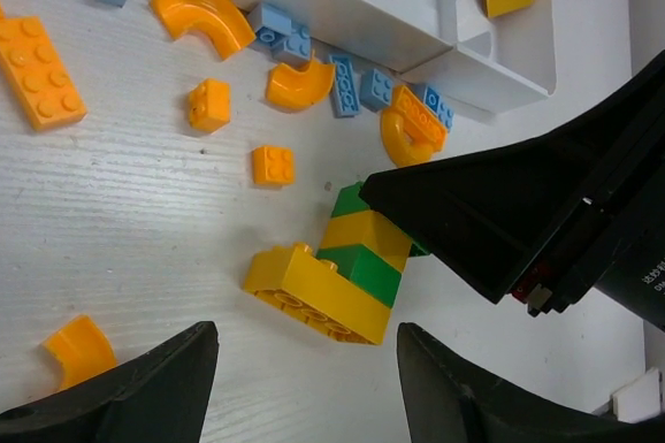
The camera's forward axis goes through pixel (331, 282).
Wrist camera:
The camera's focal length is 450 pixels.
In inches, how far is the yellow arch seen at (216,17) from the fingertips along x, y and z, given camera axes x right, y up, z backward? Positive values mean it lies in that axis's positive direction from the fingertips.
-1.6, 5.0, -1.5
